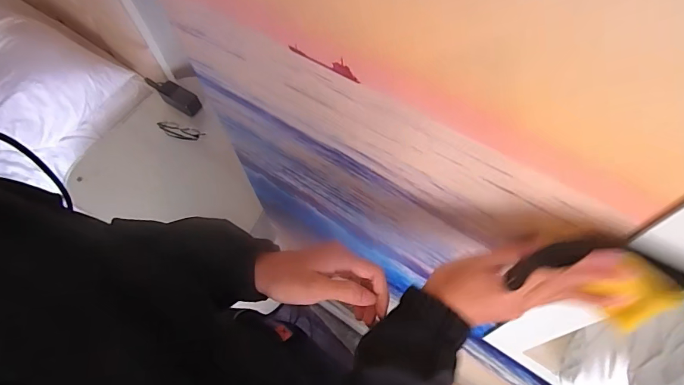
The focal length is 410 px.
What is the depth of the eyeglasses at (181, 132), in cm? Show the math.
Edge pixels: (157, 122), (205, 135)
True size ≈ 14.3 cm
Size in pixels = √((205 - 157)² + (135 - 122)²) = 50 px
Distance = focal length × true size / size in pixels = 410 × 14.3 / 50 = 117.3 cm
